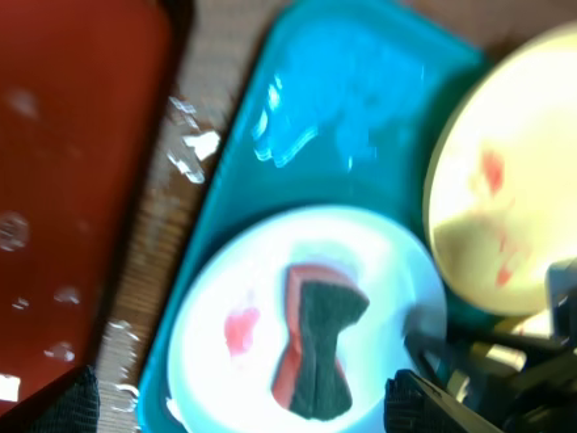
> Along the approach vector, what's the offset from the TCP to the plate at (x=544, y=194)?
About 21.7 cm.
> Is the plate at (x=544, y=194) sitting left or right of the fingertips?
Right.
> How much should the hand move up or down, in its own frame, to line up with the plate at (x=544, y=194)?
Down 3.4 cm.
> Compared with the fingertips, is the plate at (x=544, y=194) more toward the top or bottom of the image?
Top.
